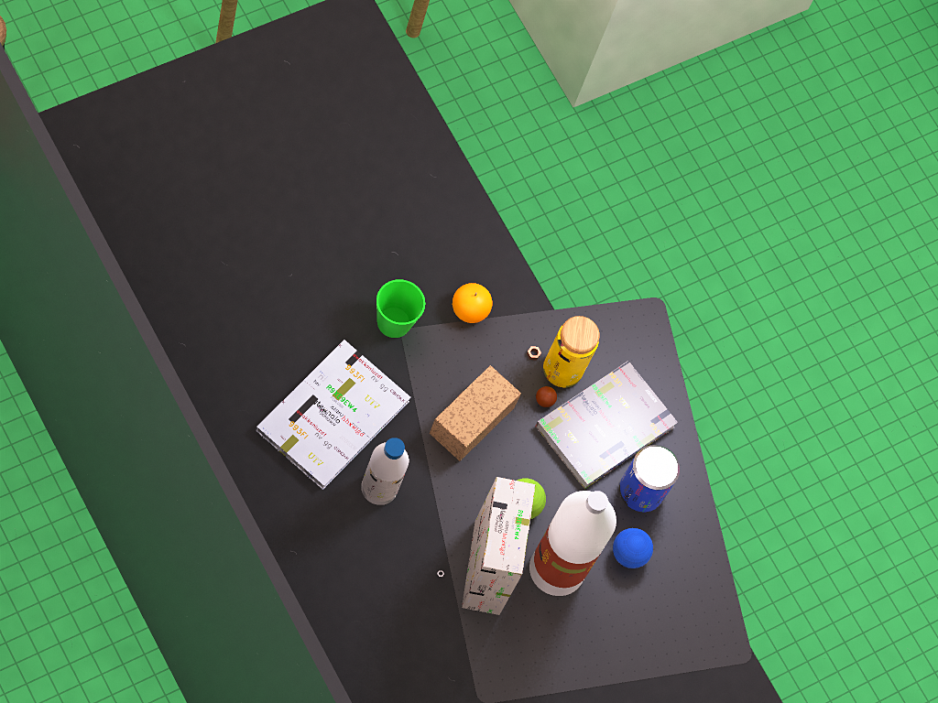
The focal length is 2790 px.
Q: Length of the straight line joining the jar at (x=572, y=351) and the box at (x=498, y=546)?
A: 0.37 m.
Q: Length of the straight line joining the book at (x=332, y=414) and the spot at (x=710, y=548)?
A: 0.63 m.
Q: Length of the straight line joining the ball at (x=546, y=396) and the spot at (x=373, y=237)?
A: 0.39 m.
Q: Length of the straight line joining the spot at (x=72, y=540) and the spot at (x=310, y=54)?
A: 0.97 m.
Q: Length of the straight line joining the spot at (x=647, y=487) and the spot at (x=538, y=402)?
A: 0.24 m.
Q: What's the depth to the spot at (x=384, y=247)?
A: 4.49 m.
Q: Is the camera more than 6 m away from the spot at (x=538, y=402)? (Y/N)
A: N.
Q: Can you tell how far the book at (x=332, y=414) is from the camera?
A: 4.35 m.
